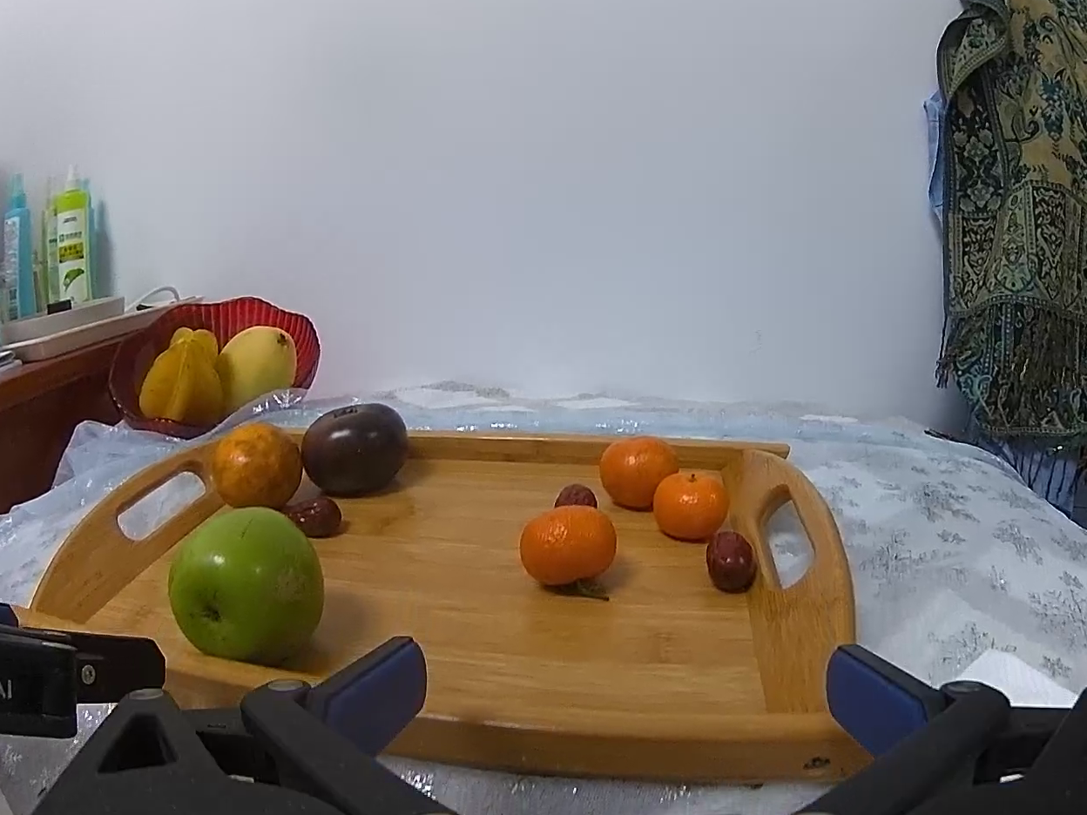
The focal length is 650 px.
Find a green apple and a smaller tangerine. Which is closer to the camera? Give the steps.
Green apple: pixel (246, 587), depth ≈ 18.9 cm
Smaller tangerine: pixel (691, 501), depth ≈ 31.2 cm
Compare the depths: 18.9 < 31.2
Closer: green apple
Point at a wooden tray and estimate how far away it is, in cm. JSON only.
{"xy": [677, 677], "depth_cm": 22.6}
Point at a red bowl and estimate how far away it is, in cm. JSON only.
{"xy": [232, 316], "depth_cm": 60.8}
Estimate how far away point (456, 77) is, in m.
0.626
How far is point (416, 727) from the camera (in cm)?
17.9
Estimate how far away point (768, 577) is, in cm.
27.4
